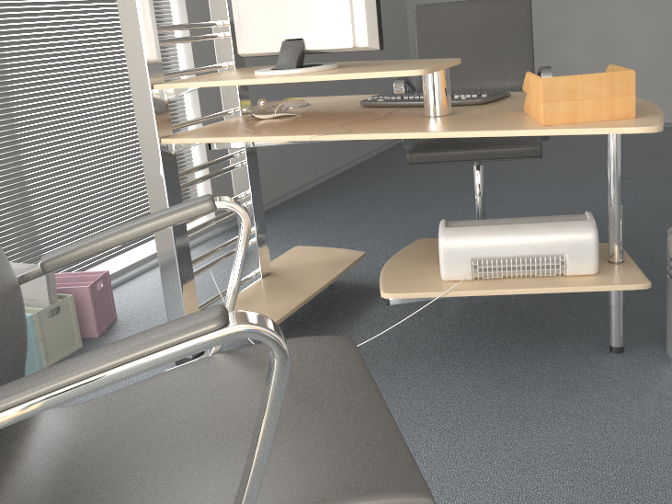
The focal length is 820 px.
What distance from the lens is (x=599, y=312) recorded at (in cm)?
271

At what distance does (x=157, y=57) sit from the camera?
2.39 meters

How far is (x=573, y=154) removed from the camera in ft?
17.5

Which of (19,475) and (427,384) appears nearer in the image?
(19,475)

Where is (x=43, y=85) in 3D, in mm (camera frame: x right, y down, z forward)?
(-1145, -655, 3231)

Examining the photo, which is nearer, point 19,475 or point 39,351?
point 19,475

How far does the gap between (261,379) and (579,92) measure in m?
1.18

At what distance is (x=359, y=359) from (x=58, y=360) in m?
1.83

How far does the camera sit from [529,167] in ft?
16.7

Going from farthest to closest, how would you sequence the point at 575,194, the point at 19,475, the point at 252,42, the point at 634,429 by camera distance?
the point at 575,194, the point at 252,42, the point at 634,429, the point at 19,475

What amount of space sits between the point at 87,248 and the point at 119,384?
55.5 inches

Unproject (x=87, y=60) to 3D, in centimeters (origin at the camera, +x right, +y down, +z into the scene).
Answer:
(-104, -81, 345)

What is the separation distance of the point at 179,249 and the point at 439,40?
1.49 metres

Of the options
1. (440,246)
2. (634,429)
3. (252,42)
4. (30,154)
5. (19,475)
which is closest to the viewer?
(19,475)

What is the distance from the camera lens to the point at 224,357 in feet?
4.20

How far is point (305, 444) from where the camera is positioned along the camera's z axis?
985mm

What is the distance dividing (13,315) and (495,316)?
190 centimetres

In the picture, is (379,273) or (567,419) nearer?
(567,419)

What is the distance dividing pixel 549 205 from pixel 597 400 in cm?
213

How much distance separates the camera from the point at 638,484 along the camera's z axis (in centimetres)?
176

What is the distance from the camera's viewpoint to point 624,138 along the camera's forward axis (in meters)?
5.74

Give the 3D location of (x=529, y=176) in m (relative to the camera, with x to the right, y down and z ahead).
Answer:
(1.16, -0.46, 4.85)

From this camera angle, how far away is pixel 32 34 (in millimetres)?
3175
